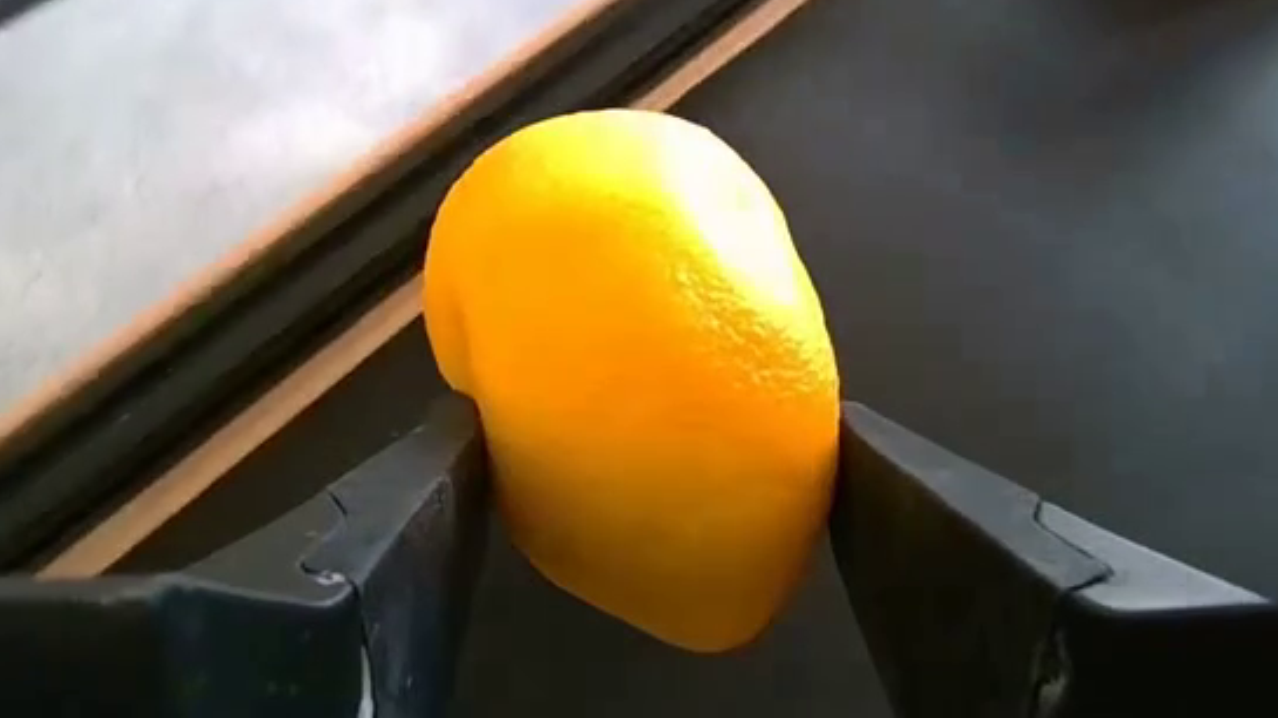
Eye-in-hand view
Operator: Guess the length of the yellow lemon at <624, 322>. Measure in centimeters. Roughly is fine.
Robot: close to 7 cm
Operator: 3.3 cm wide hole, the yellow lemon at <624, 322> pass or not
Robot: No.
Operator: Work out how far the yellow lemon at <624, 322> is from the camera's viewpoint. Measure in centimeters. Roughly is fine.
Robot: Looks like 9 cm.
